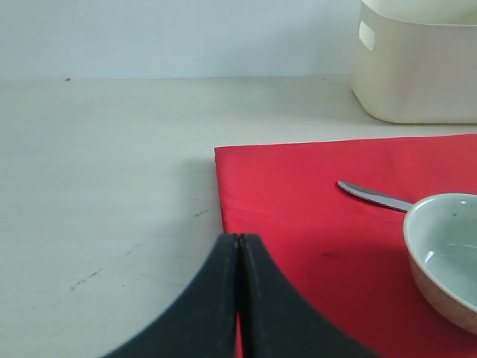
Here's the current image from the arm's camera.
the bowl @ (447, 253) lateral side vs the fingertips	Right.
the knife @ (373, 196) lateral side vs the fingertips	Right.
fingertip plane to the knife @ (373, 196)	23 cm.
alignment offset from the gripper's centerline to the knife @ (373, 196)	Right by 13 cm, down by 9 cm.
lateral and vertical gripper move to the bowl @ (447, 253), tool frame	Right by 17 cm, down by 11 cm.
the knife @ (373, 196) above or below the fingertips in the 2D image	Above.
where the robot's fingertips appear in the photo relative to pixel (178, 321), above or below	Above.
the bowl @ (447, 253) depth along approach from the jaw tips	16 cm.
